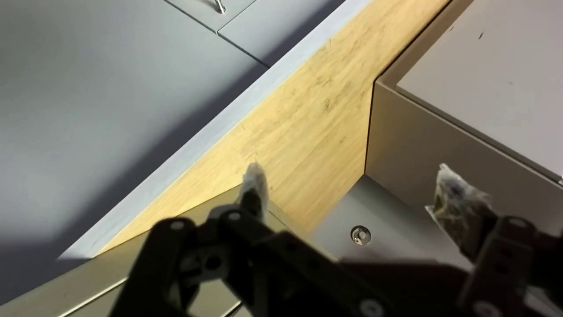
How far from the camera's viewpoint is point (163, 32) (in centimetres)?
46.1

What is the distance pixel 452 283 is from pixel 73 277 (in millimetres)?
333

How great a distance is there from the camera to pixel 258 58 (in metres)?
0.420

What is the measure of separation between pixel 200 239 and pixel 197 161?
252 mm

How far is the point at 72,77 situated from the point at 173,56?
0.465 ft

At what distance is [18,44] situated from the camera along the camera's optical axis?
479 mm

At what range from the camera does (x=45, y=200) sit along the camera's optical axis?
14.73 inches

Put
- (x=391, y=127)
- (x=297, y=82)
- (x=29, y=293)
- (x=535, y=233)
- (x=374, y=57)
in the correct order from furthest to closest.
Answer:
(x=391, y=127), (x=374, y=57), (x=297, y=82), (x=29, y=293), (x=535, y=233)

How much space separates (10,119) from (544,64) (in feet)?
2.512

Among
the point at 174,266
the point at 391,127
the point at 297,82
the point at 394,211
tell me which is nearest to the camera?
the point at 174,266

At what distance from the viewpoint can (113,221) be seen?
0.333 meters

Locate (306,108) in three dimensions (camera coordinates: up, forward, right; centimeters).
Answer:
(7.1, 44.9, 3.2)

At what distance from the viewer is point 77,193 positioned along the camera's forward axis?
1.240ft

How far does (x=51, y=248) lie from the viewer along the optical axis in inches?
13.86

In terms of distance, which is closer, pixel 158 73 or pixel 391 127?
pixel 158 73

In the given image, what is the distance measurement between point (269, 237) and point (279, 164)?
0.407 metres

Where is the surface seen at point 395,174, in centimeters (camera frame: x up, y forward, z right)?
(-3.7, 80.6, 27.8)

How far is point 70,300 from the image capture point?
28.6cm

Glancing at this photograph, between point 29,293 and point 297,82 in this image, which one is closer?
point 29,293

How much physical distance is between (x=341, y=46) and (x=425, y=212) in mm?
624

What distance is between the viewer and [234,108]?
357 mm

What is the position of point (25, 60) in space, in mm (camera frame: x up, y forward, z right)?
(142, 464, -372)

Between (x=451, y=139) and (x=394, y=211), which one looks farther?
(x=394, y=211)
